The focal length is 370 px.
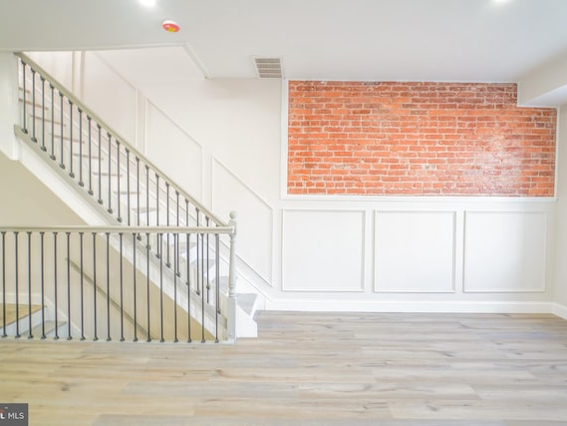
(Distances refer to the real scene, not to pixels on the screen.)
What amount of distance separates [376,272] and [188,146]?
8.60 ft

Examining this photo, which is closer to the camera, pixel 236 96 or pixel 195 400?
pixel 195 400

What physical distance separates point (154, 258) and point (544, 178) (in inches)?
170

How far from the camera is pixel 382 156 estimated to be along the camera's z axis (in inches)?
166

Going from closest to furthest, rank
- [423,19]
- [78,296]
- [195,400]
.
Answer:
1. [195,400]
2. [423,19]
3. [78,296]

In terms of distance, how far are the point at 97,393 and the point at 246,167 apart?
268 centimetres

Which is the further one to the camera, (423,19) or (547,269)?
(547,269)

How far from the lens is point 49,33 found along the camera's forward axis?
2.96 metres

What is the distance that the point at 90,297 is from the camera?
418cm

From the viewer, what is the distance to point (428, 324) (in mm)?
3824

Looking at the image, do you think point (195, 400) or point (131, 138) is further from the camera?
point (131, 138)

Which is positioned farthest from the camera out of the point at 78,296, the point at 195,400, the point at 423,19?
the point at 78,296

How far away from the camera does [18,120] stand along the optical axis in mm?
3360

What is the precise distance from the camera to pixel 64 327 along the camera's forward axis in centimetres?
387

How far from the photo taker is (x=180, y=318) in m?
3.76

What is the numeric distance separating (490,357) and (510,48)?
104 inches

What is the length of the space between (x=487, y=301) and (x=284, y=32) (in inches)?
144

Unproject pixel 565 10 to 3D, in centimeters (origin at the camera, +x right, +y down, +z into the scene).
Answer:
(195, -140, 257)

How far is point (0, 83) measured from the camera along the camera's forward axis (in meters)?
3.31

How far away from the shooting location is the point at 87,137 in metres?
4.34

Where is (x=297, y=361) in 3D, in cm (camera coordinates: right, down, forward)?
(11, 116, 287)

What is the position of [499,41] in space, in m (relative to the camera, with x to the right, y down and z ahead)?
(1.82, -1.44, 3.12)

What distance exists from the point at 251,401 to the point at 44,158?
282 cm
